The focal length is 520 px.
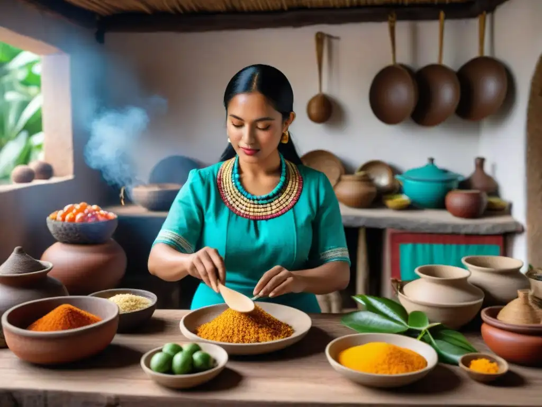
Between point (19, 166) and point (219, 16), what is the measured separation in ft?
5.35

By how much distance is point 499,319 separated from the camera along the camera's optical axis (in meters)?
1.15

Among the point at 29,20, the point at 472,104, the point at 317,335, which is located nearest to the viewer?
the point at 317,335

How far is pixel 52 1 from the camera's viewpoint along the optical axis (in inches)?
116

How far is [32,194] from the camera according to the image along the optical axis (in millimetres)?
2834

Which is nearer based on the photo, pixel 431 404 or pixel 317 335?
pixel 431 404

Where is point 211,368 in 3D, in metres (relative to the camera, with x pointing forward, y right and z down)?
(1.05, -0.12, 0.33)

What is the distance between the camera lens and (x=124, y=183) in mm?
3760

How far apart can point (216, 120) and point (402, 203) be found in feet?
4.61

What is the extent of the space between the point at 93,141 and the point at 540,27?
9.15 feet

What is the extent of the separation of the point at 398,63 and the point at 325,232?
213cm

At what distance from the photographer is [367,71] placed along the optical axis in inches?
140

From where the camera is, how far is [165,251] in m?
1.57

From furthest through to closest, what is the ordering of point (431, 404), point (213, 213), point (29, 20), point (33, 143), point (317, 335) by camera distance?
point (33, 143)
point (29, 20)
point (213, 213)
point (317, 335)
point (431, 404)

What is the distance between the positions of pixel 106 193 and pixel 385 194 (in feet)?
6.51

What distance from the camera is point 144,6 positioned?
3367 millimetres

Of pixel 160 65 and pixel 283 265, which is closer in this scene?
pixel 283 265

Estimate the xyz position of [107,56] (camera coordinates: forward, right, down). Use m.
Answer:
(3.69, -1.17, -1.04)

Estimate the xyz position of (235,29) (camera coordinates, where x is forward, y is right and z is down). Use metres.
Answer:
(3.59, -0.25, -1.20)

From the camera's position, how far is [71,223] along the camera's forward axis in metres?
2.57

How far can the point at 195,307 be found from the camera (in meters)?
1.82

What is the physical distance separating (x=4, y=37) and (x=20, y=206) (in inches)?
33.9
